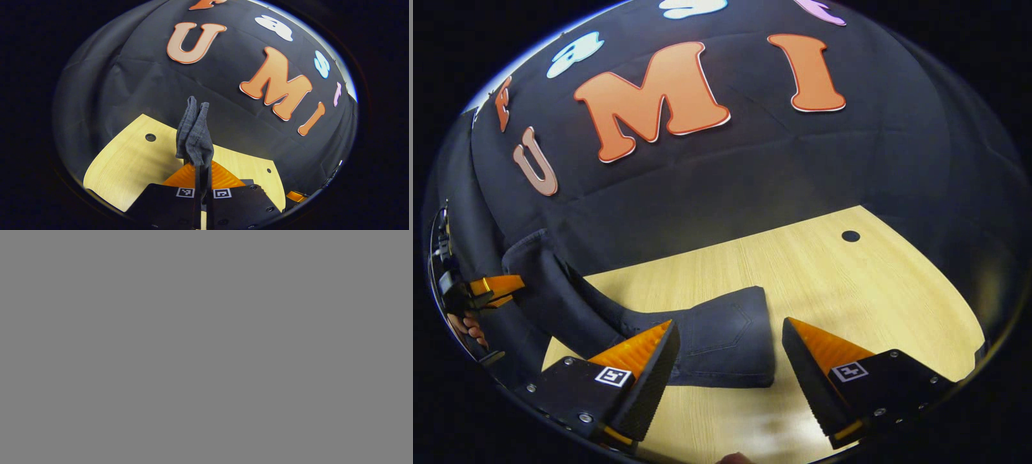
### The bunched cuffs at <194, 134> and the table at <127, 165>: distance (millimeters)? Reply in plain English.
Between the bunched cuffs at <194, 134> and the table at <127, 165>, the distance is 368 millimetres.

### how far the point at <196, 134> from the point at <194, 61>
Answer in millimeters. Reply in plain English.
The distance separating the point at <196, 134> and the point at <194, 61> is roughly 435 millimetres.

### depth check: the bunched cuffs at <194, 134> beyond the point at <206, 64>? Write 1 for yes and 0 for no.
0

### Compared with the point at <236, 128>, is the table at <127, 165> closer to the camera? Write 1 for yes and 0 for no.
1

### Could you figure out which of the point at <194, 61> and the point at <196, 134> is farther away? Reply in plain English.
Looking at the point at <194, 61> and the point at <196, 134>, the one further back is the point at <194, 61>.

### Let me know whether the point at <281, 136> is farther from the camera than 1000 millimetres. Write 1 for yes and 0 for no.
0

